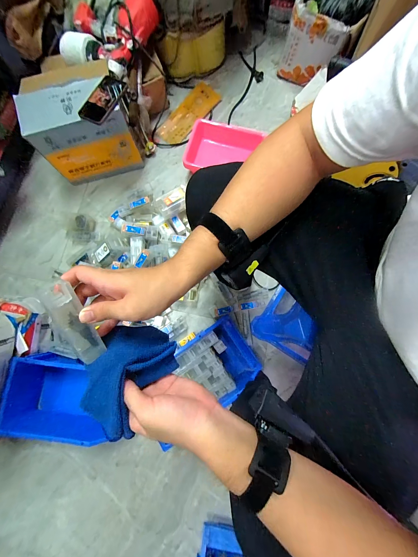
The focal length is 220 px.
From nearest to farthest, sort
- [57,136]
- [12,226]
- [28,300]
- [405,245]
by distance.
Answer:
[405,245], [57,136], [28,300], [12,226]

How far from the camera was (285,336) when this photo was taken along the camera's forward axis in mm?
587

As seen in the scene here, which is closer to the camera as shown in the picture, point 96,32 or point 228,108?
point 96,32

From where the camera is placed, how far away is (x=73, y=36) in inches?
27.33

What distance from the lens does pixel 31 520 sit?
0.674 meters

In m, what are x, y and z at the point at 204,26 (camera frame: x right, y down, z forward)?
(-0.017, -0.901, 0.804)

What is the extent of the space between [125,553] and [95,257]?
90.1 centimetres

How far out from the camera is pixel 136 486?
0.689 metres

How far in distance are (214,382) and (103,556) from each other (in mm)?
613

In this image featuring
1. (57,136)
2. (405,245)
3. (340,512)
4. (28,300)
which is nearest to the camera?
(340,512)

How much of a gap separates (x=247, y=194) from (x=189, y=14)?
95.1 centimetres

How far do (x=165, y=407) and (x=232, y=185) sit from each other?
0.260 meters

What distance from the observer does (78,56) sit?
2.296 feet

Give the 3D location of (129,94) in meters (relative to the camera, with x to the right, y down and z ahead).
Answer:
(-0.264, -0.611, 0.747)

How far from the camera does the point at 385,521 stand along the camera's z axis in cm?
21.3

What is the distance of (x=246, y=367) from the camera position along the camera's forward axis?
716mm

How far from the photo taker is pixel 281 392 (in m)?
0.736

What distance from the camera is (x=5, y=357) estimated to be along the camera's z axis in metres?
0.603

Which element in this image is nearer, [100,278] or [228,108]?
[100,278]

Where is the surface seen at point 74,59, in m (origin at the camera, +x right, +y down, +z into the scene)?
(-0.421, -0.685, 0.703)

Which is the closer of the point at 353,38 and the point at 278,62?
the point at 353,38

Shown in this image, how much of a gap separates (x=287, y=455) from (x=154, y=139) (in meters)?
1.060

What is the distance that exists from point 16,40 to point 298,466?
125.3 cm
